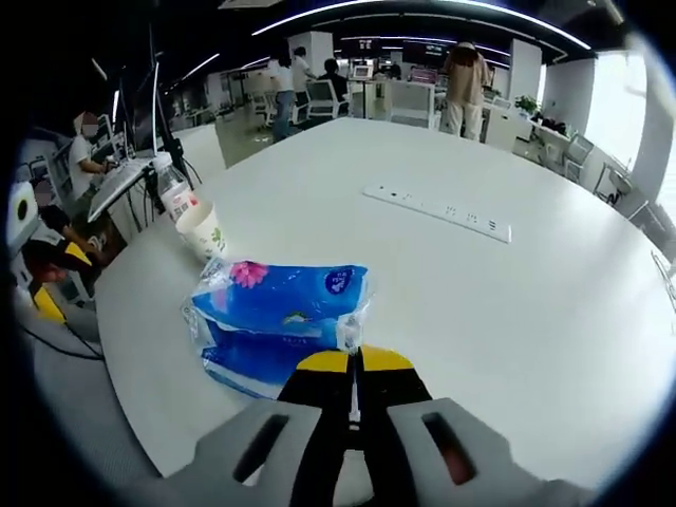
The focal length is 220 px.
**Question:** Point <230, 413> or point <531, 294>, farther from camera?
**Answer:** Point <531, 294>.

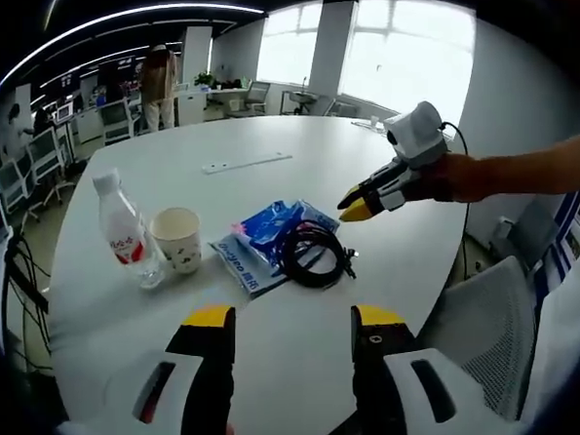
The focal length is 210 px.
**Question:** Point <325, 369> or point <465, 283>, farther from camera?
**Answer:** Point <465, 283>.

